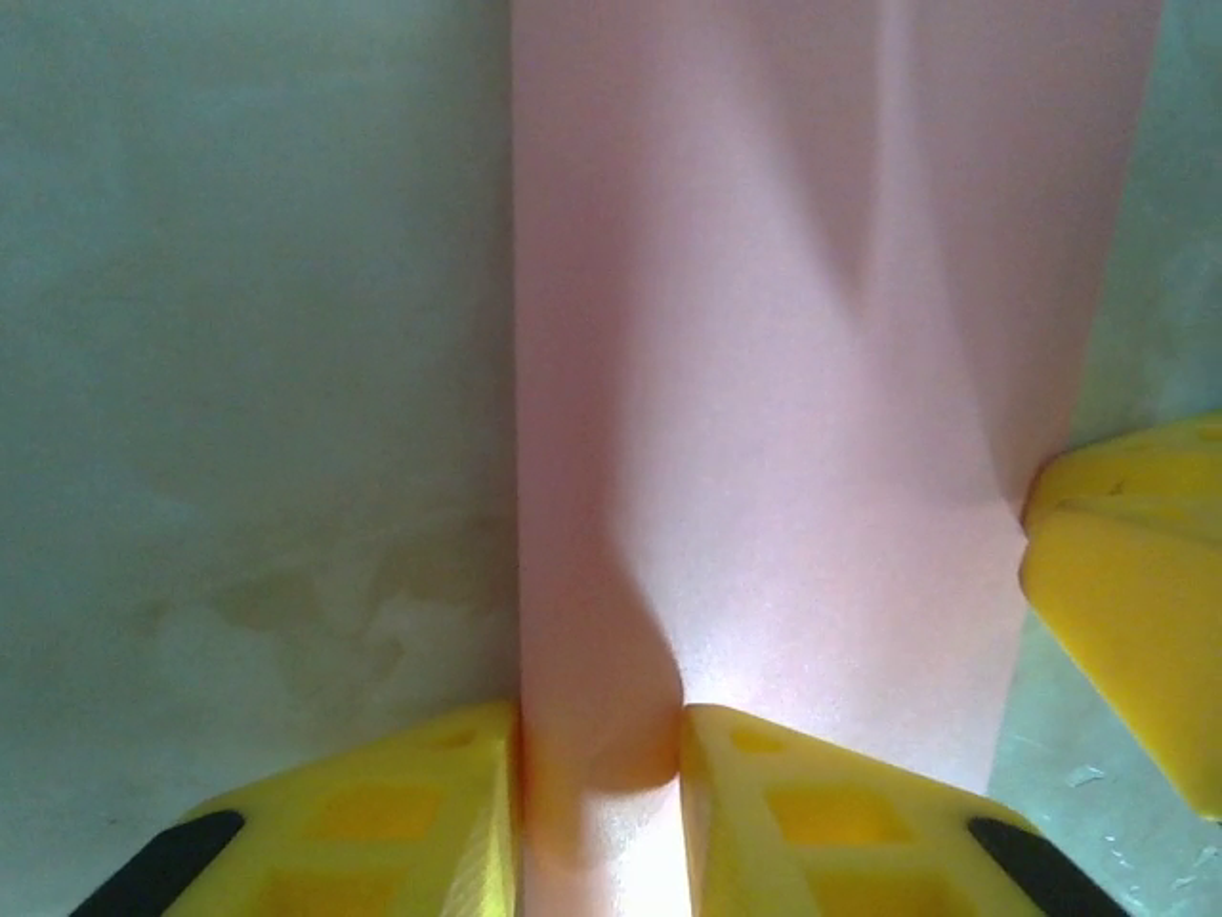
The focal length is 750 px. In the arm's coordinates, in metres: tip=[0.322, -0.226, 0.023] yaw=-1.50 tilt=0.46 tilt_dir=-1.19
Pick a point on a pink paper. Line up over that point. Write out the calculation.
Pink paper: at (816, 224)
Where the gripper would land: (605, 739)
Gap right in the picture ≈ 0.027 m
Gap up in the picture ≈ 0.061 m
Picture right, in the arm's axes = (cos(yaw), sin(yaw)) = (cos(-1.50), sin(-1.50)) = (0.071, -0.997)
Picture up, in the arm's axes = (-sin(yaw), cos(yaw)) = (0.997, 0.071)
Move = gap right × picture right + gap up × picture up = 0.027 × (0.071, -0.997) + 0.061 × (0.997, 0.071) = (0.063, -0.023) m
Target = tip + move = (0.322, -0.226) + (0.063, -0.023) = (0.385, -0.249) m
Length of the move = √(0.063² + (-0.023)²) = 0.067 m
Already lined up (within 0.02 m)? 0.067 ≥ 0.02, so no
